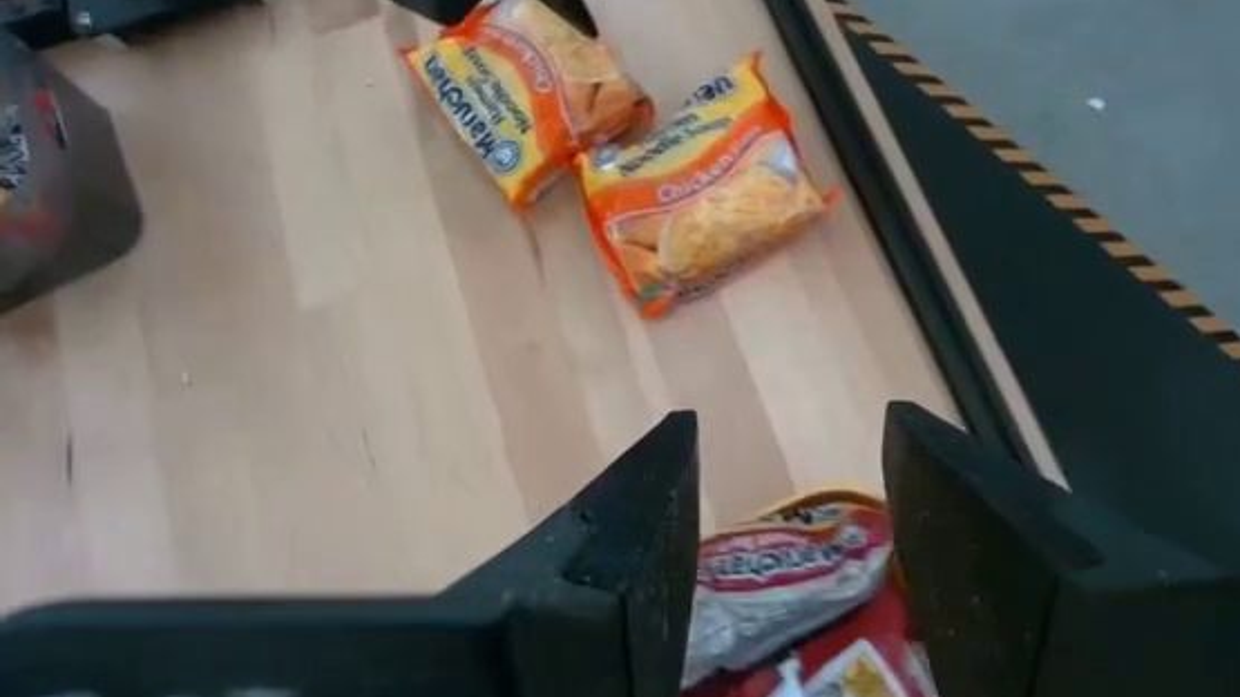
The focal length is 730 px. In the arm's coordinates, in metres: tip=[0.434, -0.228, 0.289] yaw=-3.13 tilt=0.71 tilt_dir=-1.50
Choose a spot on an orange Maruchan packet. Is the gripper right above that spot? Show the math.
Orange Maruchan packet: at (702, 195)
Going straight down, the gripper lands at: (763, 543)
Error right in the picture ≈ -0.029 m
Error up in the picture ≈ 0.187 m
Picture right, in the arm's axes = (cos(yaw), sin(yaw)) = (cos(-3.13), sin(-3.13)) = (-1.000, -0.012)
Picture up, in the arm's axes = (-sin(yaw), cos(yaw)) = (0.012, -1.000)
Move = error right * picture right + error up * picture up = -0.029 * (-1.000, -0.012) + 0.187 * (0.012, -1.000) = (0.031, -0.187) m
Goal = tip + move = (0.434, -0.228) + (0.031, -0.187) = (0.465, -0.415) m
Length of the move = sqrt(0.031^2 + (-0.187)^2) = 0.190 m
Lined up (within 0.02 m)? 0.190 >= 0.02, so no
